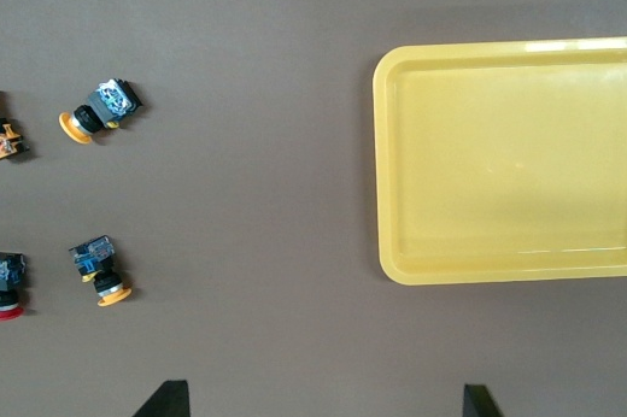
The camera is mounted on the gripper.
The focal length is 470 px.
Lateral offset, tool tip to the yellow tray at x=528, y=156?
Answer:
It's 20.6 cm right.
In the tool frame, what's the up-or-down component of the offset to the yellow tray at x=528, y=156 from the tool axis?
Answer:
9.5 cm up.
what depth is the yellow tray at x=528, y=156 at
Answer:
53.3 cm or so.
